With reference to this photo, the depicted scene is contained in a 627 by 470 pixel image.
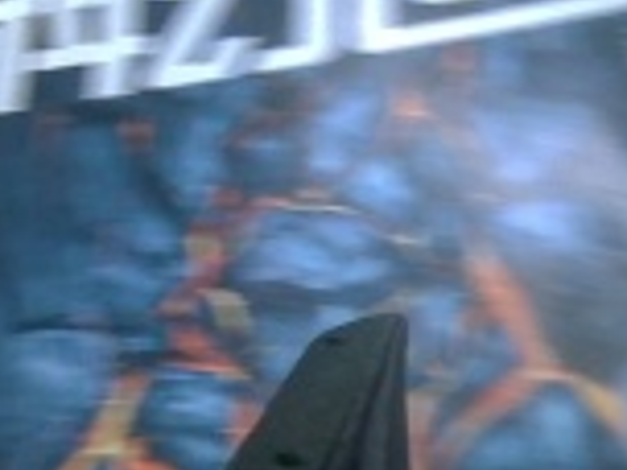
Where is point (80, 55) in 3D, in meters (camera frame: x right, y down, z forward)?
(-0.048, -0.038, 0.214)

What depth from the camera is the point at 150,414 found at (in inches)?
6.72

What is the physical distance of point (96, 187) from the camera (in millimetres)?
197

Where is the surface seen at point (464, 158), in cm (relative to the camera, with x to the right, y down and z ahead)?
(2.9, -1.4, 17.0)

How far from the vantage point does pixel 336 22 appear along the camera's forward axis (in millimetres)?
193

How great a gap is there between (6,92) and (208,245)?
0.066 metres

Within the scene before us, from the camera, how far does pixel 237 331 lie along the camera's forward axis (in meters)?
0.171

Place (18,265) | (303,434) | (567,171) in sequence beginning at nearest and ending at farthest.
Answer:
(303,434)
(567,171)
(18,265)

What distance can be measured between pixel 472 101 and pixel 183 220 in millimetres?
61

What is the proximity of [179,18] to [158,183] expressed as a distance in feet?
0.131

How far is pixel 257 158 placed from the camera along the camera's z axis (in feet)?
0.610

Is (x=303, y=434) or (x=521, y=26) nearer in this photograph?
(x=303, y=434)

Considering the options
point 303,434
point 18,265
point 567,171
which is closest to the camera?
point 303,434

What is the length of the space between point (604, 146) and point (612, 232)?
0.017m

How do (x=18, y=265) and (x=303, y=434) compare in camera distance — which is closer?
(x=303, y=434)

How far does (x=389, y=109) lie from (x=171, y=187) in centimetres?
4.6

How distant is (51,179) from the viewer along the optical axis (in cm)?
20.2

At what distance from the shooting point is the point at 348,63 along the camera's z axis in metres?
0.188

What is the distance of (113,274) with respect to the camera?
18.7 centimetres

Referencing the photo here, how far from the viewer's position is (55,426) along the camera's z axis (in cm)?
17.8

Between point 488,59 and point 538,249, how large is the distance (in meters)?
0.042

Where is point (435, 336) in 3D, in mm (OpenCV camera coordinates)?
(21, 18, 156)
